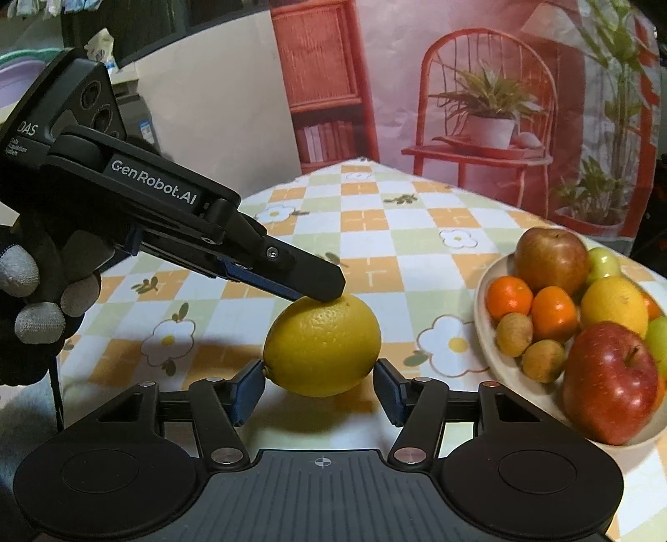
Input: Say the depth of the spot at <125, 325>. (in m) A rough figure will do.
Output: 0.27
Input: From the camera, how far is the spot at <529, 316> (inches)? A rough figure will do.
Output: 7
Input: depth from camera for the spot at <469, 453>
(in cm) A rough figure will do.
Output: 5
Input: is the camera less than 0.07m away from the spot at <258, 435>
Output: no
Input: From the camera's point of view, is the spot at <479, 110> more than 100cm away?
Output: no
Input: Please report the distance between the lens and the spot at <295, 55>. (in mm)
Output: 606
